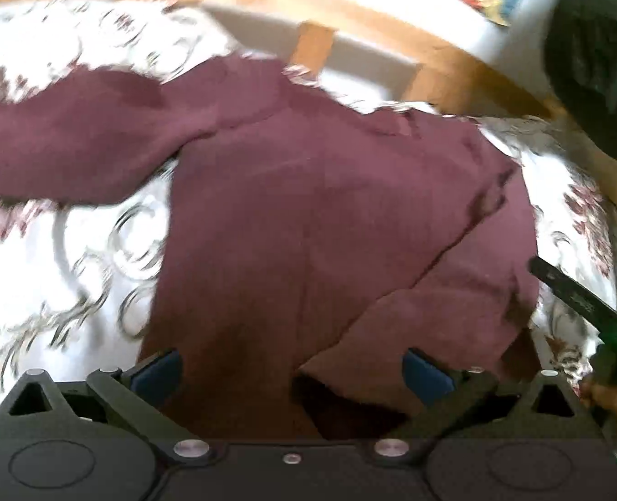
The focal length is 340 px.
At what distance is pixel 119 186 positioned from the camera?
0.222 m

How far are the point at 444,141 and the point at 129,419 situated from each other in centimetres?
44.3

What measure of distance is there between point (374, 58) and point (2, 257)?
0.501 metres

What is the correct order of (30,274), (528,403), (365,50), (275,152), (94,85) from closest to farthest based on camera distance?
(528,403) → (30,274) → (94,85) → (275,152) → (365,50)

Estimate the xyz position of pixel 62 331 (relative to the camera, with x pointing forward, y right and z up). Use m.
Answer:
(0.165, -0.151, -0.048)

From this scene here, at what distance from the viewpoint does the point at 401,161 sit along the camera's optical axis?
1.130 ft

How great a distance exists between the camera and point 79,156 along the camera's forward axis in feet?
0.655

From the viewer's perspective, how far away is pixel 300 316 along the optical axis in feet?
0.708

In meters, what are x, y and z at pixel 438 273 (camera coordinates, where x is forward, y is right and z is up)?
(0.273, 0.110, -0.019)

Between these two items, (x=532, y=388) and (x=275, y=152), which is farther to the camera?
(x=275, y=152)

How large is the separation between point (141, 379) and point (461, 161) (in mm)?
403

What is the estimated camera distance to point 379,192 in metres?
0.306

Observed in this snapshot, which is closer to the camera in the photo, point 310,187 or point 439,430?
point 439,430

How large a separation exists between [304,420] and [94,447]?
5.91 inches

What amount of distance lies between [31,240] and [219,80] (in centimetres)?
25.8

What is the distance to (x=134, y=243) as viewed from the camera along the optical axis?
221mm

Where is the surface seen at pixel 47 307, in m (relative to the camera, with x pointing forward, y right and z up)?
(0.167, -0.165, -0.034)

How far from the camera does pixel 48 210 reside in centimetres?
19.4

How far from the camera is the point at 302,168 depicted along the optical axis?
0.299 metres

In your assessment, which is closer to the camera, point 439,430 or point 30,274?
point 439,430

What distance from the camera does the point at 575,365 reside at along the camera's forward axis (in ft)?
0.889

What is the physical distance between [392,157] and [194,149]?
0.201 meters

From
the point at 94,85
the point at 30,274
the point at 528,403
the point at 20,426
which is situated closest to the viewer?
the point at 20,426
